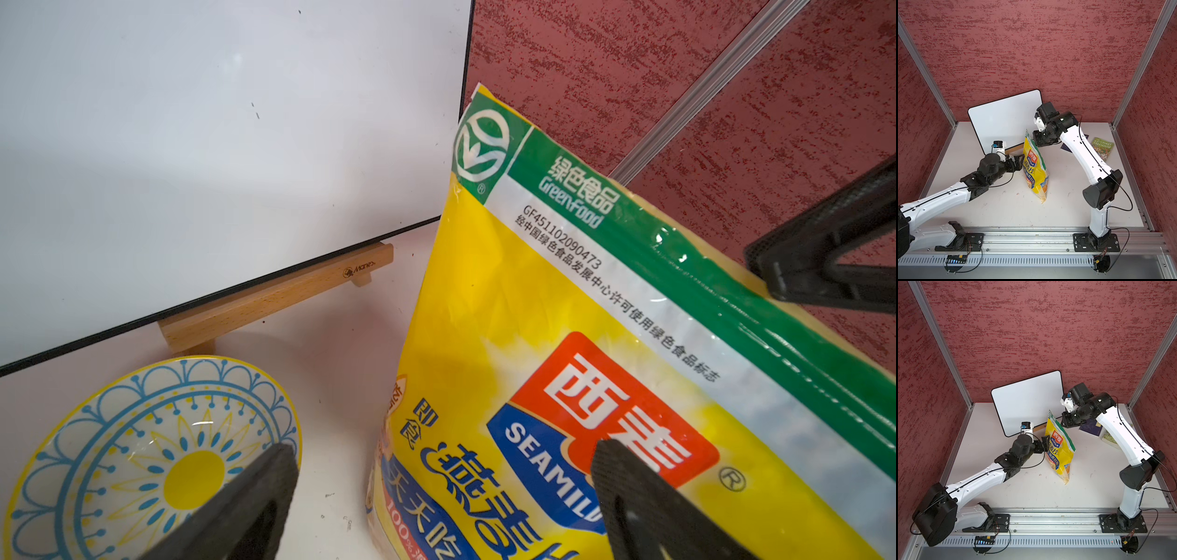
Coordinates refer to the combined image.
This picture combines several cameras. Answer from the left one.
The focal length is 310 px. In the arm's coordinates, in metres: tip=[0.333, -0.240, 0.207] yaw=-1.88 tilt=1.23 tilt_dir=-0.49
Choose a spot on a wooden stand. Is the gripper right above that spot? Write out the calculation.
Wooden stand: pixel (275, 299)
Spot straight below the gripper: (325, 524)
Error right in the image ≈ -0.079 m
Error up in the image ≈ 0.128 m
Image right, in the arm's axes = (cos(yaw), sin(yaw)) = (cos(-1.88), sin(-1.88)) = (-0.304, -0.953)
Image up, in the arm's axes = (-sin(yaw), cos(yaw)) = (0.953, -0.304)
Move = error right * image right + error up * image up = -0.079 * (-0.304, -0.953) + 0.128 * (0.953, -0.304) = (0.146, 0.036) m
Target = tip + move = (0.333, -0.240) + (0.146, 0.036) = (0.479, -0.204) m
Distance to move = sqrt(0.146^2 + 0.036^2) = 0.150 m
Lined up (within 0.02 m)? 0.150 >= 0.02, so no
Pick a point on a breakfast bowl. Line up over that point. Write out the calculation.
Breakfast bowl: pixel (97, 437)
Spot straight below the gripper: (325, 524)
Error right in the image ≈ -0.139 m
Error up in the image ≈ 0.029 m
Image right, in the arm's axes = (cos(yaw), sin(yaw)) = (cos(-1.88), sin(-1.88)) = (-0.304, -0.953)
Image up, in the arm's axes = (-sin(yaw), cos(yaw)) = (0.953, -0.304)
Move = error right * image right + error up * image up = -0.139 * (-0.304, -0.953) + 0.029 * (0.953, -0.304) = (0.070, 0.124) m
Target = tip + move = (0.333, -0.240) + (0.070, 0.124) = (0.403, -0.116) m
Distance to move = sqrt(0.070^2 + 0.124^2) = 0.142 m
Already lined up (within 0.02 m)? 0.142 >= 0.02, so no
